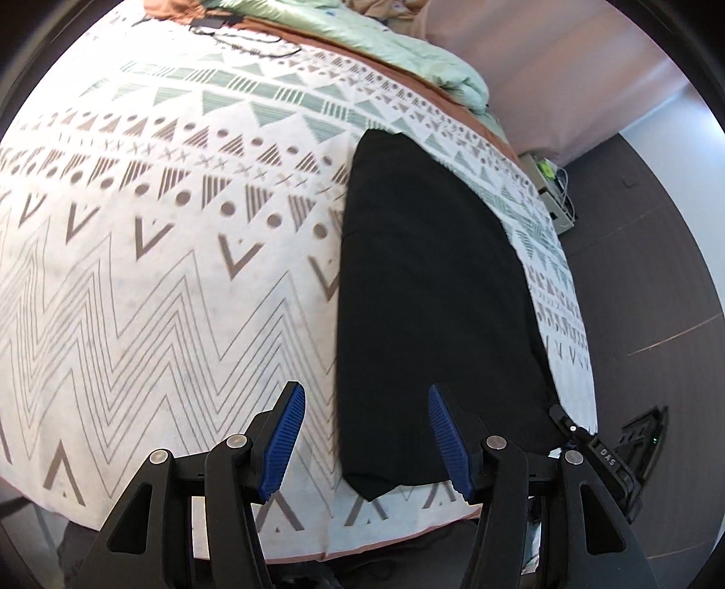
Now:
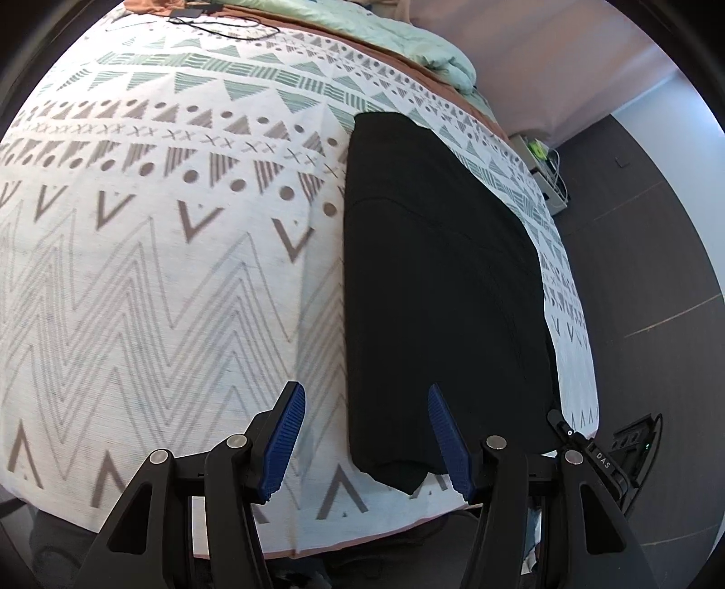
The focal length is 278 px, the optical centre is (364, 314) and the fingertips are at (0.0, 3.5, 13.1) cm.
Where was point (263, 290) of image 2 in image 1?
[303, 326]
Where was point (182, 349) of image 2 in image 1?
[230, 379]
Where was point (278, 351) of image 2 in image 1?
[317, 382]
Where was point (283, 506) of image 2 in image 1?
[318, 515]
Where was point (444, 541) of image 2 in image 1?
[448, 547]
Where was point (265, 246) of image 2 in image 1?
[303, 283]
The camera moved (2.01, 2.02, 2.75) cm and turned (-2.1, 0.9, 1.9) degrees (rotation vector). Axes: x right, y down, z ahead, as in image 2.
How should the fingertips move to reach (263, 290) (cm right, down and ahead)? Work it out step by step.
Same point in image 1: (303, 326)
Lens distortion: too large to triangulate
Depth by eye: about 18.8 cm
Right of the camera: about -7.2 cm
Down from the camera: about -1.7 cm
Offset = (right, down, depth) - fingertips = (-7.2, -1.7, 18.8) - (0.0, 3.5, 13.1) = (-7.2, -5.2, 5.7) cm
Between the fingers? no
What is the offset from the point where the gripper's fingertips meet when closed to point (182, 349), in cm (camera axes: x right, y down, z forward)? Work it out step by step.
Same point in image 1: (230, 379)
Lens distortion: too large to triangulate
Depth by eye: about 14.6 cm
Right of the camera: about -11.4 cm
Down from the camera: about 2.2 cm
Offset = (right, down, depth) - fingertips = (-11.4, 2.2, 14.6) - (0.0, 3.5, 13.1) = (-11.4, -1.3, 1.5) cm
Between the fingers? no
